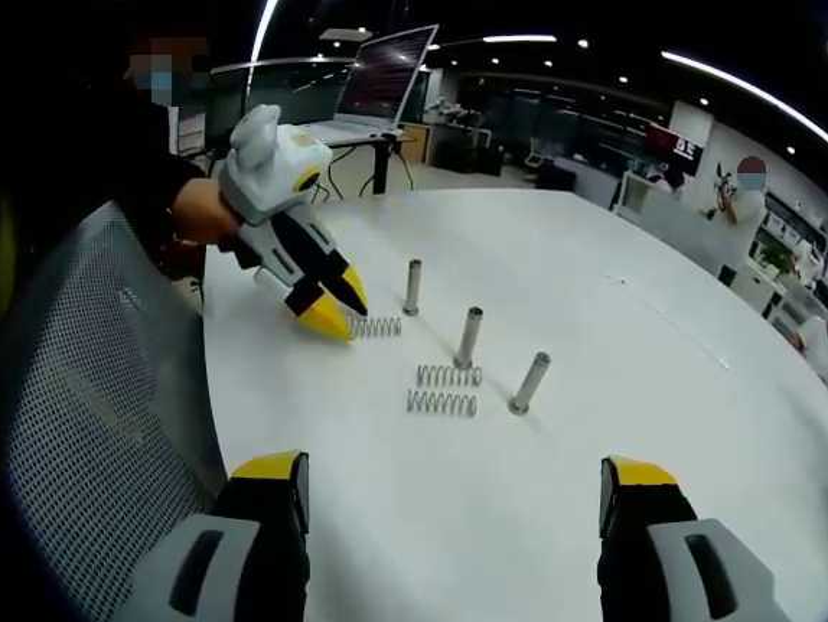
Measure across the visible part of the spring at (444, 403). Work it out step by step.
Real span: about 5.4 cm
Opposite edges: (407, 400), (476, 406)
Span in pixels = sqrt((476 - 407)^2 + (406 - 400)^2) = 69 px
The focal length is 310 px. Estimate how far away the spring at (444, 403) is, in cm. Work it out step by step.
Distance = focal length * real span / span in pixels = 310 * 5.4 / 69 = 24.3 cm
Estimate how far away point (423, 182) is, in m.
3.574
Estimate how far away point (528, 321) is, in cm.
33.8
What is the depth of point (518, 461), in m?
0.203
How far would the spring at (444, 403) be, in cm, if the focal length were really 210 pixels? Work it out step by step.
Distance = focal length * real span / span in pixels = 210 * 5.4 / 69 = 16.4 cm
